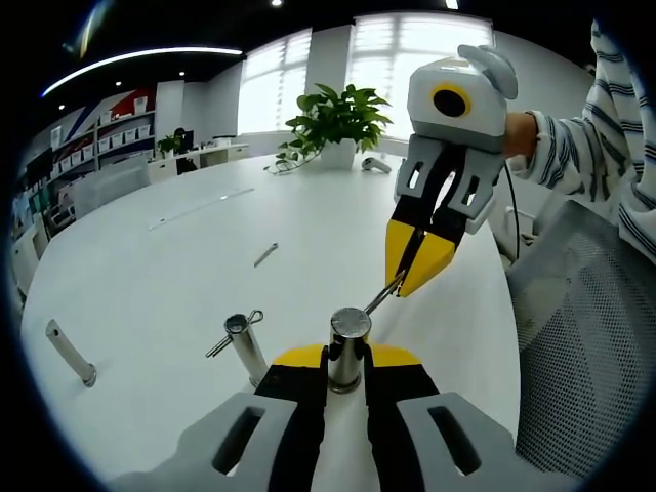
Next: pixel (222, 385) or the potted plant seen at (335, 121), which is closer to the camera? Pixel (222, 385)
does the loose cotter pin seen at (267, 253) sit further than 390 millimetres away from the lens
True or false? False
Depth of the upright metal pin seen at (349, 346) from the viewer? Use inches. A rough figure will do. 4 inches
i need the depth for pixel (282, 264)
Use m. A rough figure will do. 0.24 metres
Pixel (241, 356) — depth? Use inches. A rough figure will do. 4 inches
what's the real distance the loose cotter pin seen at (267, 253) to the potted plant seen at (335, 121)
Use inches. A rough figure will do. 25 inches
